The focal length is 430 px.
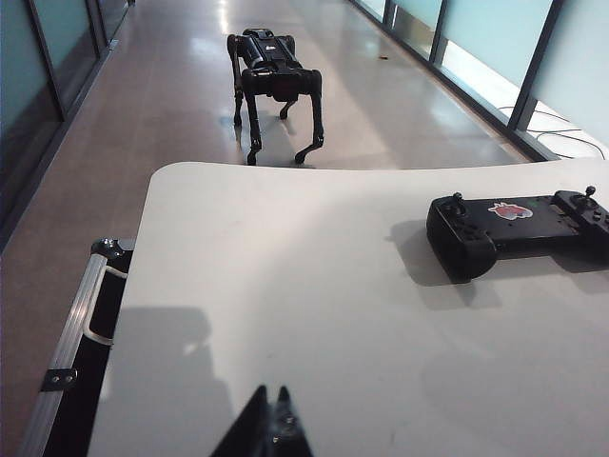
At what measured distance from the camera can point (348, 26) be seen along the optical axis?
3.956 metres

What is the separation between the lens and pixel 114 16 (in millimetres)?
3255

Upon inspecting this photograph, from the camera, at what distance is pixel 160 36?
3316mm

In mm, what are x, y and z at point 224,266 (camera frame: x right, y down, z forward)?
(-91, 38, 444)

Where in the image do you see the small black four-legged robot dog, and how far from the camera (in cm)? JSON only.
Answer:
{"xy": [271, 82], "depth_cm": 165.5}

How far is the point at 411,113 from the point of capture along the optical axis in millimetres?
2508

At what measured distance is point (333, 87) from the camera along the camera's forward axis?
2.773m

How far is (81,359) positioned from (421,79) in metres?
2.889

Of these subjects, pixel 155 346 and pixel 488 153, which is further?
pixel 488 153

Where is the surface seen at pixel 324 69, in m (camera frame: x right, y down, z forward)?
(0.086, -1.122, 3.027)

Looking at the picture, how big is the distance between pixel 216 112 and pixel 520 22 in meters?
1.645

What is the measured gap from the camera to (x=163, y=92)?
98.74 inches

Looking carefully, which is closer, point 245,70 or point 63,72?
point 245,70

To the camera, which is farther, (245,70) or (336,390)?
(245,70)

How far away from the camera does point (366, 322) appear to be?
1.318 ft

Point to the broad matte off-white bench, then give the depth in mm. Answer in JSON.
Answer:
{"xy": [284, 314], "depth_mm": 401}

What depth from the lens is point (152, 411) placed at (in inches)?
12.58

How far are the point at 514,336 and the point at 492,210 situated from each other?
0.165 metres

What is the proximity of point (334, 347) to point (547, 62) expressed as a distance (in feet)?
7.147
